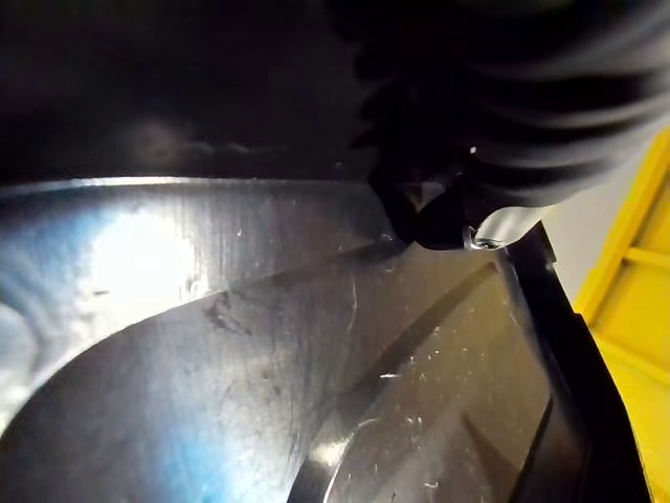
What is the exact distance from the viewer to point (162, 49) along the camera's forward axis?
3.13 inches

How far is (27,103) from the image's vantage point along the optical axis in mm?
75

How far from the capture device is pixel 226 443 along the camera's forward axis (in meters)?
0.099

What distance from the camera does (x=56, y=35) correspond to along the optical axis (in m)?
0.069

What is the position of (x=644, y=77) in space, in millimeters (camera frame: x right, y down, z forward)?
(76, -47, 78)

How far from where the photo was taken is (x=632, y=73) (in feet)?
0.257

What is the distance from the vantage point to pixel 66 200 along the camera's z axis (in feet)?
0.291

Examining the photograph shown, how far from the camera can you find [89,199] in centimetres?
9.2

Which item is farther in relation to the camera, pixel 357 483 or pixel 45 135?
pixel 357 483

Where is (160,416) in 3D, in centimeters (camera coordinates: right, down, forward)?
(-5.2, 4.4, 9.1)

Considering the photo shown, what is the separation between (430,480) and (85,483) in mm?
113

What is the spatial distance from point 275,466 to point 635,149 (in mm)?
150

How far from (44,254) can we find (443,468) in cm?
15.8

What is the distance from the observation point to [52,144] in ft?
0.271

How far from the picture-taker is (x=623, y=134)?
0.093m

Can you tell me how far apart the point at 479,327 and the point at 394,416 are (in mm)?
65

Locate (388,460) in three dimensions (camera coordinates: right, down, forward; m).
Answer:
(0.018, 0.076, 0.122)

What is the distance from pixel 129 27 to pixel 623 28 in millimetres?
109

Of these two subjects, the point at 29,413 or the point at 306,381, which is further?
the point at 306,381

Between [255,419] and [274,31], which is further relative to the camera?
[255,419]

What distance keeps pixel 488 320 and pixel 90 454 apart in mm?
166
